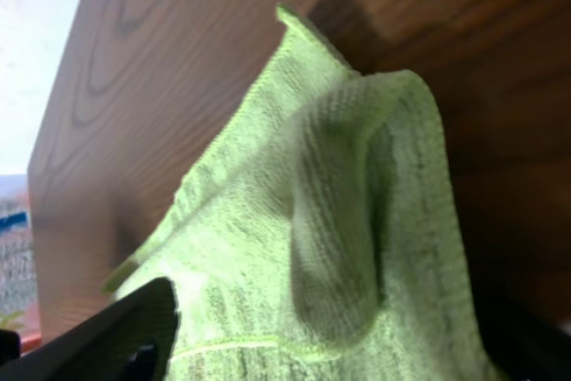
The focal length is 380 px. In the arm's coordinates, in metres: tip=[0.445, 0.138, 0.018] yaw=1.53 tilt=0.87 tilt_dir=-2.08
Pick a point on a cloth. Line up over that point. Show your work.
Cloth: pixel (304, 245)
Where the gripper would land: (316, 308)
Offset right in the image ~ 0.005 m (measured parallel to the ground, though from here the point appears left of the landing spot)
Offset up in the image ~ 0.019 m
Image right, in the arm's axes = (cos(yaw), sin(yaw)) = (cos(1.53), sin(1.53)) = (0.041, 0.999)
Image up, in the arm's axes = (-sin(yaw), cos(yaw)) = (-0.999, 0.041)
Move = offset right * image right + offset up * image up = 0.005 * (0.041, 0.999) + 0.019 * (-0.999, 0.041) = (-0.019, 0.006) m
New position = tip + move = (0.445, 0.138) + (-0.019, 0.006) = (0.426, 0.144) m
Distance to move = sqrt((-0.019)**2 + 0.006**2) = 0.01992 m
Lined up before moving (within 0.02 m)? 0.01992 < 0.02, so yes
